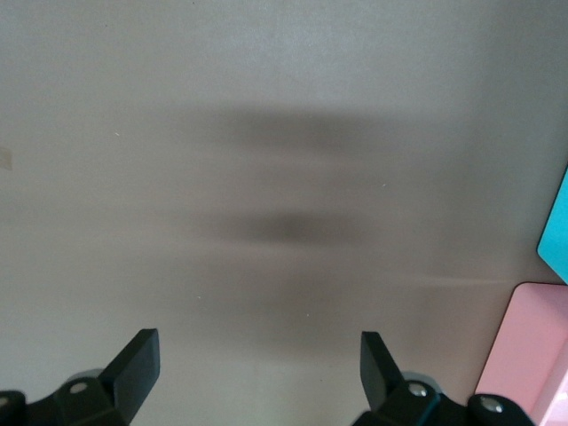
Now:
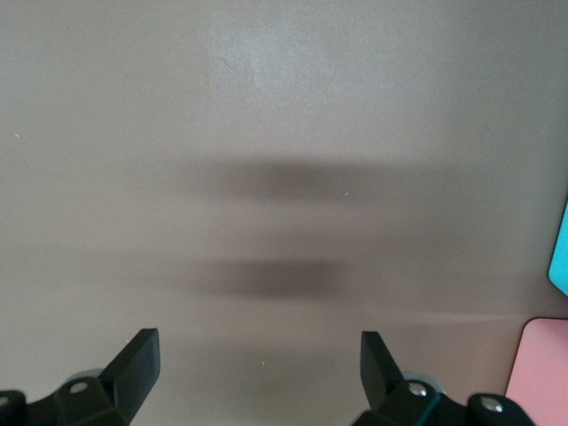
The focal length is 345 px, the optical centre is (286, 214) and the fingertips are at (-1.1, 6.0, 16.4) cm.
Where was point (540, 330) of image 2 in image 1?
[528, 294]
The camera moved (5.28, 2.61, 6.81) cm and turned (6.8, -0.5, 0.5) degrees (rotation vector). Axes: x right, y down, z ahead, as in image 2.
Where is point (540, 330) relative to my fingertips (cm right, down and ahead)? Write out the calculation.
Match in image 1: (528, 294)
Lens distortion: small
Without the rotation = (528, 294) rotated by (-6.8, 0.5, -0.5) degrees = (542, 337)
Shift in y = 337 − 330 = 7 px, too small to triangulate
Depth ≈ 27.4 cm
Right of the camera ≈ 20.5 cm
Down from the camera ≈ 9.4 cm
From the fingertips = (right, down, depth) − fingertips = (20.5, 9.4, 27.4) − (-1.1, 6.0, 16.4) = (21.6, 3.4, 11.0) cm
Would the fingertips close on that exact spot? no
